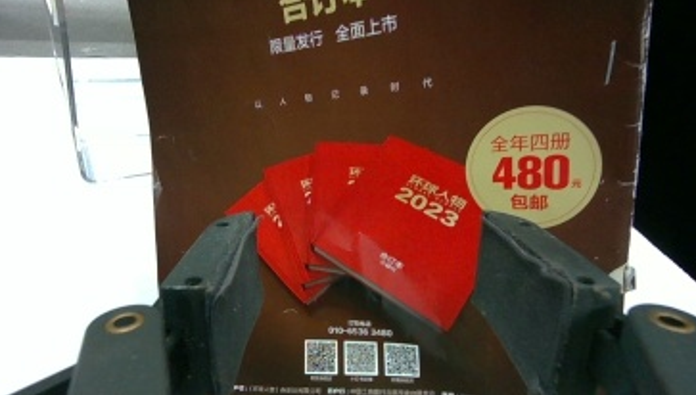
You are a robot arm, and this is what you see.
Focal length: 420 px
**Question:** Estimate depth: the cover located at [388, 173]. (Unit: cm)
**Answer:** Somewhere near 16.4 cm.

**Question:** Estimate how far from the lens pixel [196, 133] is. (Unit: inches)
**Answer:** It's 7.0 in away.

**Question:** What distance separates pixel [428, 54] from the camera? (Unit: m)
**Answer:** 0.155 m, roughly.

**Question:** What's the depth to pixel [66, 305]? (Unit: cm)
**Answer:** Around 22.1 cm.

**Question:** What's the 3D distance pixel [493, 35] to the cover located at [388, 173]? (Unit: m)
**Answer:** About 0.061 m.

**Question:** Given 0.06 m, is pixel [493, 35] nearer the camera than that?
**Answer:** no

